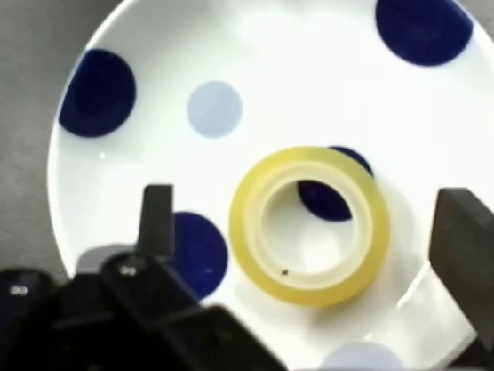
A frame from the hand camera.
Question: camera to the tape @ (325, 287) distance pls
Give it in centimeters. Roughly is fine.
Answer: 19

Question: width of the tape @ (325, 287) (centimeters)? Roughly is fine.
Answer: 5

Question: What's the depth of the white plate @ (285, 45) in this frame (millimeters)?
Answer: 206

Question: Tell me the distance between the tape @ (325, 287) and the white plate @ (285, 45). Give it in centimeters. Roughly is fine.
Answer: 8

